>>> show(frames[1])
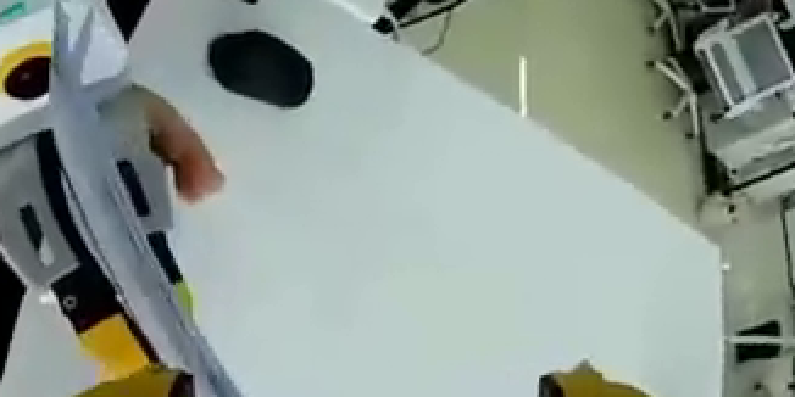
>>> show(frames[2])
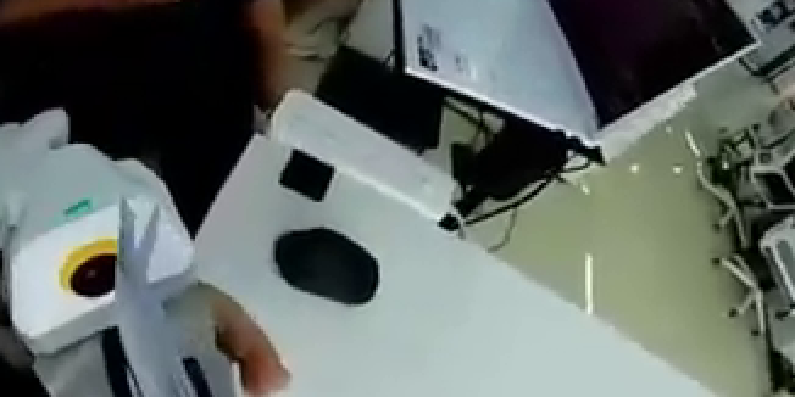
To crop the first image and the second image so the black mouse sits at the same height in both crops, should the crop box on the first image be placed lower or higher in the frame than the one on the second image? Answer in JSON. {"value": "higher"}
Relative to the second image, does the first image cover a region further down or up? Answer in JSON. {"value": "down"}
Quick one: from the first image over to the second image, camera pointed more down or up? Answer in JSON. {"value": "up"}
